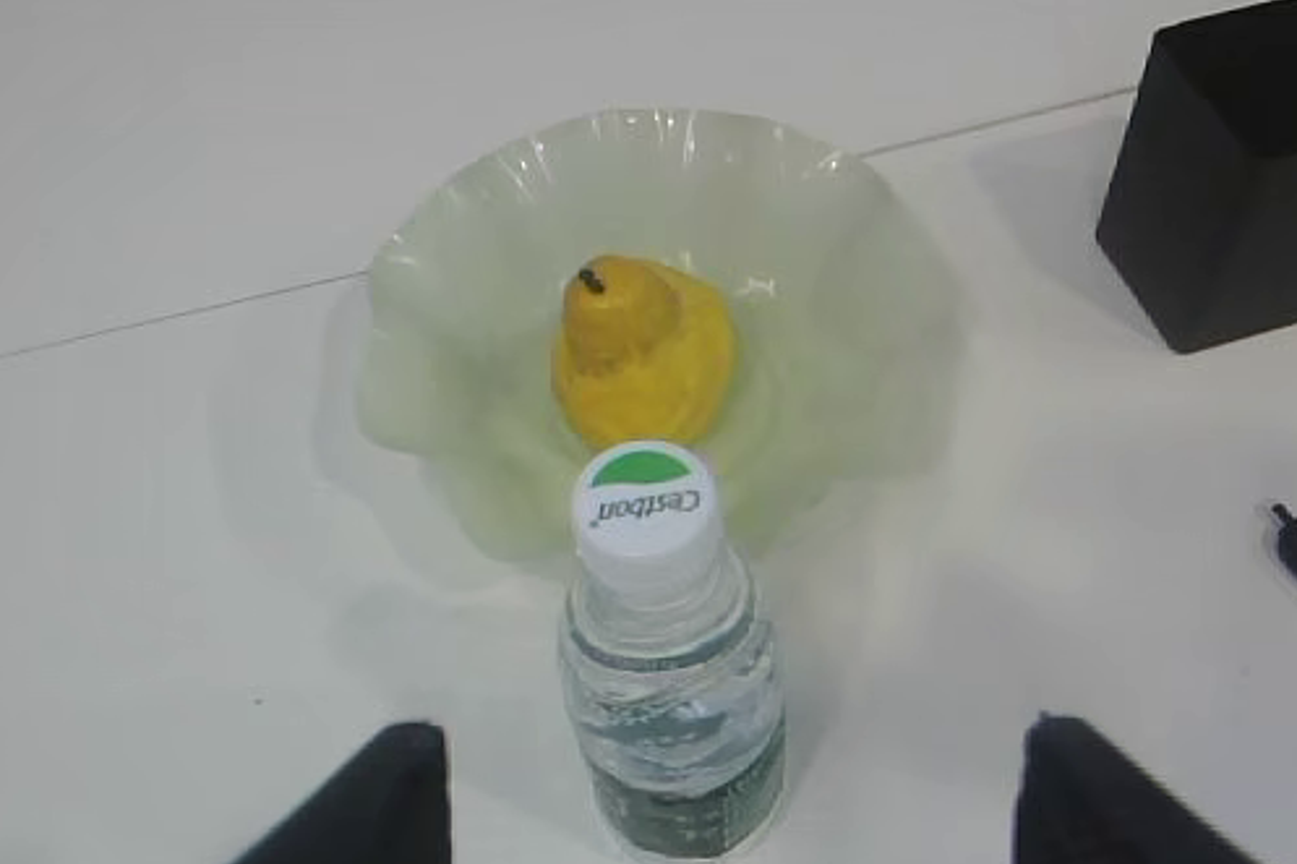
[INFO] distance from the lumpy yellow pear seen at (645, 345) to the bottle cap seen at (645, 502) (cm): 17.9
[INFO] the bottle cap width across (cm): 3.0
[INFO] closer one (the lumpy yellow pear, the bottle cap): bottle cap
